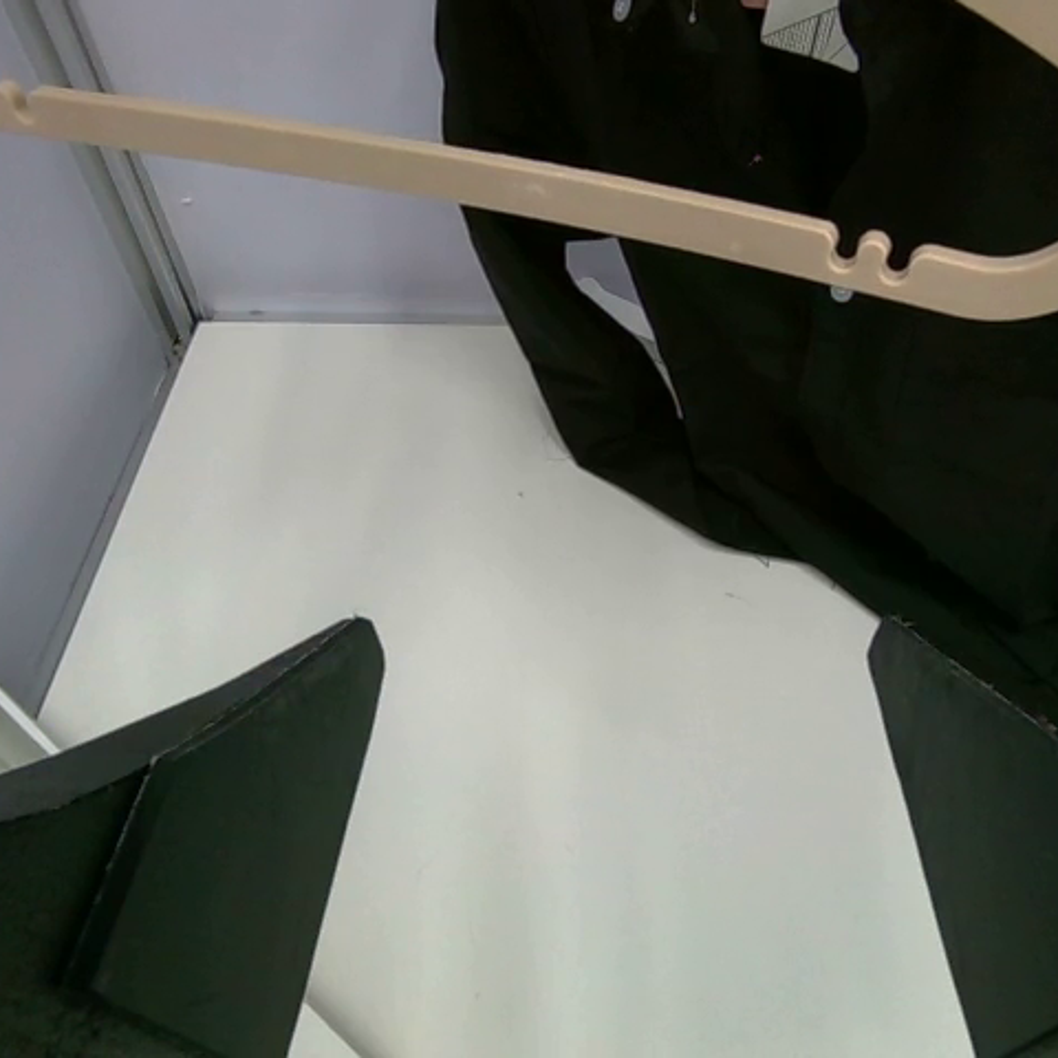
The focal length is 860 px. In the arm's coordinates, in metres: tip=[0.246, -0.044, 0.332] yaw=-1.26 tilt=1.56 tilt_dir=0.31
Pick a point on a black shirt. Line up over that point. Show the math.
Black shirt: pixel (986, 479)
Spot straight below the gripper: (592, 1021)
Gap right in the picture ≈ 0.194 m
Gap up in the picture ≈ 0.233 m
Picture right, in the arm's axes = (cos(yaw), sin(yaw)) = (cos(-1.26), sin(-1.26)) = (0.306, -0.952)
Picture up, in the arm's axes = (-sin(yaw), cos(yaw)) = (0.952, 0.306)
Move = gap right × picture right + gap up × picture up = 0.194 × (0.306, -0.952) + 0.233 × (0.952, 0.306) = (0.281, -0.113) m
Goal = tip + move = (0.246, -0.044) + (0.281, -0.113) = (0.527, -0.157) m
Distance to move = √(0.281² + (-0.113)²) = 0.303 m
Lined up before the move (within 0.02 m)? 0.303 ≥ 0.02, so no
